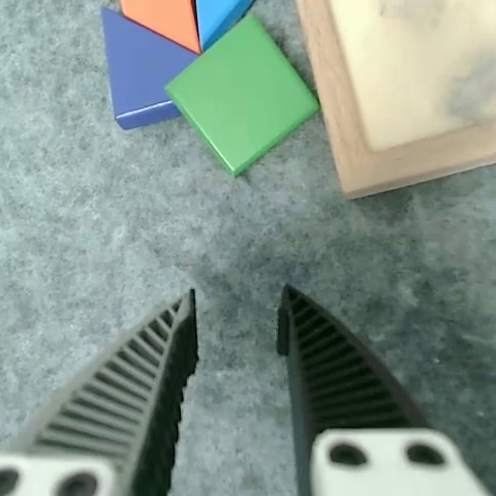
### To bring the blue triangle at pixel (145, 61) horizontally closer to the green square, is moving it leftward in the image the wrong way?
Yes.

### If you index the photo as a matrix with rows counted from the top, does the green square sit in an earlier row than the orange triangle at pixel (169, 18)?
No.

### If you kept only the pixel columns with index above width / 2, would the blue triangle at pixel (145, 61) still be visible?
No.

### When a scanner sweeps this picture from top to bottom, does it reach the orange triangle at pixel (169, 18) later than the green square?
No.

